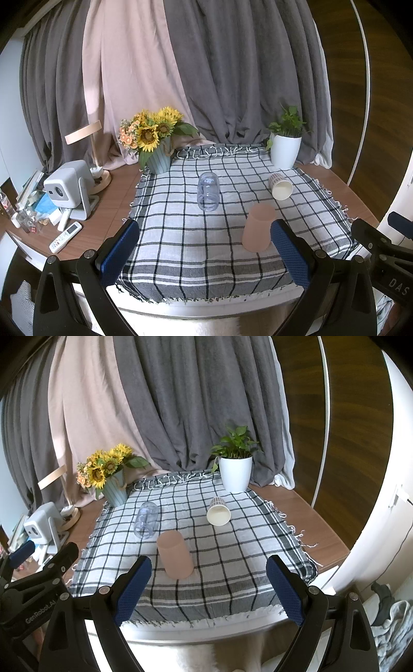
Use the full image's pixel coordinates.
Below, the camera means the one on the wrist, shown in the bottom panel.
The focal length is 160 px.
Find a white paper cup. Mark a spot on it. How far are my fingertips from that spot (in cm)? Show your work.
Where the fingertips would meet: at (210, 557), depth ≈ 12.9 cm
White paper cup: at (218, 512), depth ≈ 48.9 cm
Forward = object depth − fingertip depth = 48.9 − 12.9 = 36.0 cm
Right of the fingertips ≈ 2.9 cm
Down from the fingertips ≈ -4.0 cm
Distance = √(forward² + right² + down²) = √(36.0² + 2.9² + (-4.0)²) = 36.3 cm
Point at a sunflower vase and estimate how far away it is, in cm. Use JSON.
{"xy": [111, 478], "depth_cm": 57.2}
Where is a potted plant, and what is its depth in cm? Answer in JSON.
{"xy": [234, 465], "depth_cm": 57.9}
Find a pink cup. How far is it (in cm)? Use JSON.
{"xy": [175, 554], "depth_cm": 32.0}
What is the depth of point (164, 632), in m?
0.466
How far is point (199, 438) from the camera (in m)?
0.647
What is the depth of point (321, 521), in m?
0.478
